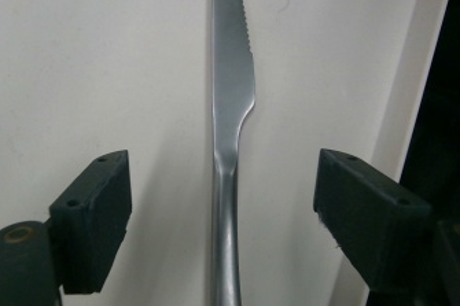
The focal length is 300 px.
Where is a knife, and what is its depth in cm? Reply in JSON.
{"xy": [234, 77], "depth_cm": 14.9}
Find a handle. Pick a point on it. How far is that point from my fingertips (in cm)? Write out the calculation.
Where the fingertips would meet: at (225, 168), depth ≈ 11.4 cm
Handle: at (225, 288), depth ≈ 13.4 cm
Ahead = object depth − fingertip depth = 13.4 − 11.4 = 2.0 cm
Right of the fingertips ≈ 0.2 cm
Down from the fingertips ≈ 5.6 cm
Straight-line distance = √(ahead² + right² + down²) = √(2.0² + 0.2² + 5.6²) = 5.9 cm
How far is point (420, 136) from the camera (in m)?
0.22
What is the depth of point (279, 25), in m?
0.16
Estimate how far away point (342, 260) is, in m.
0.15
